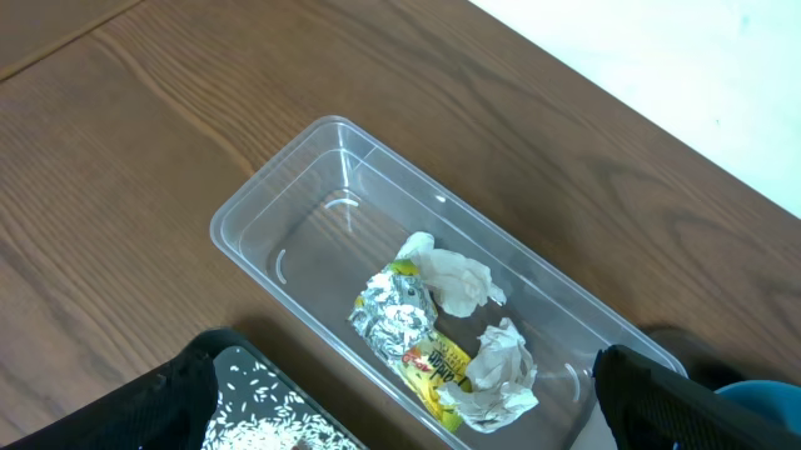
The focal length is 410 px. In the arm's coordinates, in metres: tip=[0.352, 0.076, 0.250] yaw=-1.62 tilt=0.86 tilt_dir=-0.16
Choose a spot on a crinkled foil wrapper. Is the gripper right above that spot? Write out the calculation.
Crinkled foil wrapper: pixel (393, 316)
Spot straight below the gripper: (361, 388)
Gap right in the image ≈ 0.022 m
Gap up in the image ≈ 0.051 m
Image right, in the arm's axes = (cos(yaw), sin(yaw)) = (cos(-1.62), sin(-1.62)) = (-0.049, -0.999)
Image up, in the arm's axes = (-sin(yaw), cos(yaw)) = (0.999, -0.049)
Move = gap right · image right + gap up · image up = 0.022 · (-0.049, -0.999) + 0.051 · (0.999, -0.049) = (0.050, -0.024) m
Goal = tip + move = (0.352, 0.076) + (0.050, -0.024) = (0.402, 0.052) m
Distance to move = √(0.050² + (-0.024)²) = 0.055 m
Lined up (within 0.02 m)? 0.055 ≥ 0.02, so no
